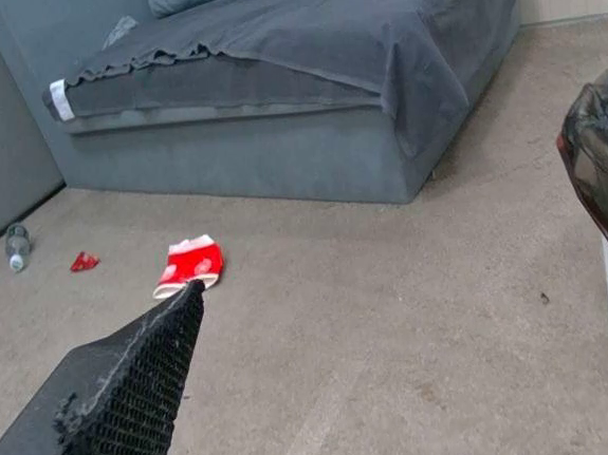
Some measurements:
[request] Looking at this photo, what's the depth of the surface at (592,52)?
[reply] About 49.2 in
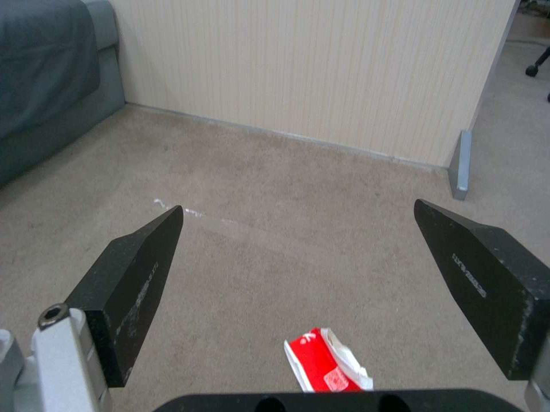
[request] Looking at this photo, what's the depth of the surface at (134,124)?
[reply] About 40.2 in
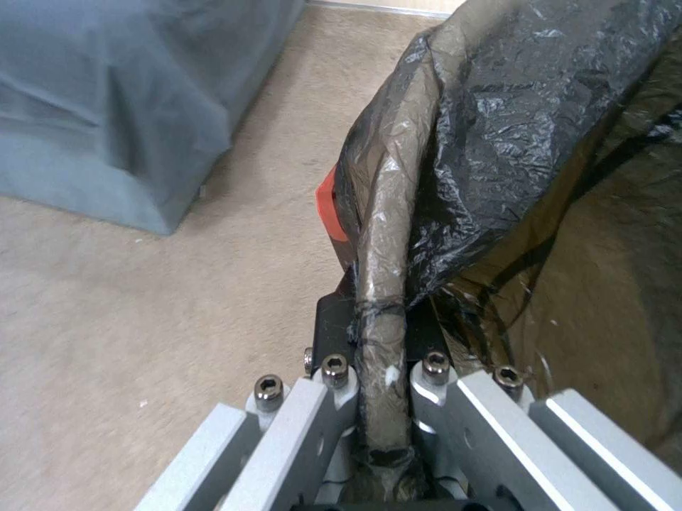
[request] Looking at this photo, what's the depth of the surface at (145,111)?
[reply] About 17.9 in
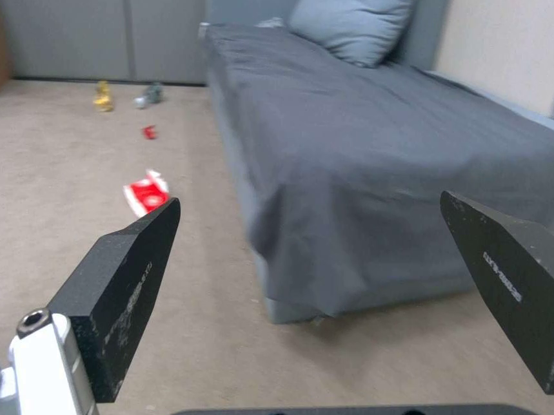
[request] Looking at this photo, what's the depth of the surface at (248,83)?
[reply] About 26.1 in
